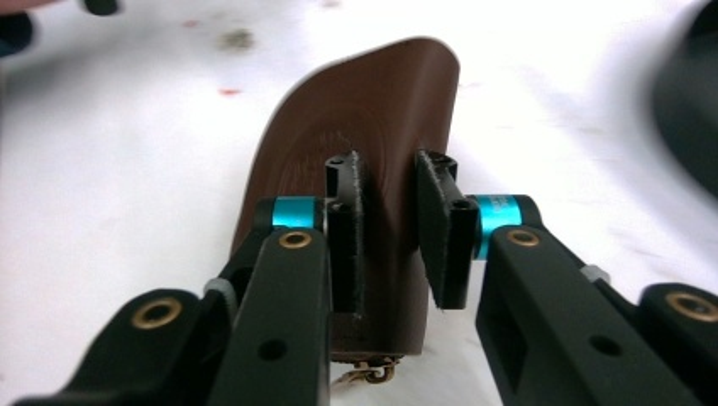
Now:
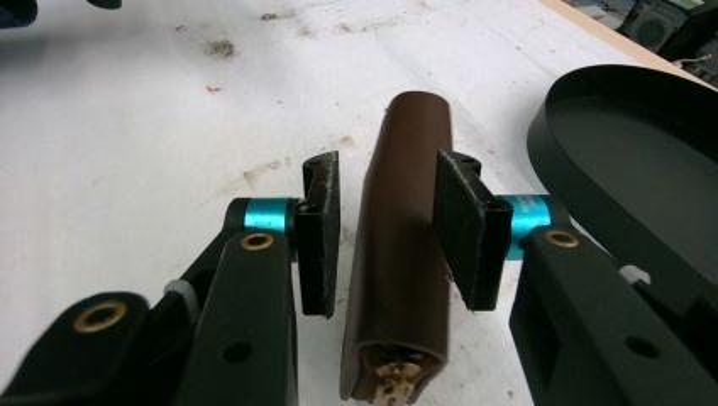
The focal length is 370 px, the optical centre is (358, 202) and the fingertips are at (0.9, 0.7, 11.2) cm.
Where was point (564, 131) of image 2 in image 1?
[709, 79]
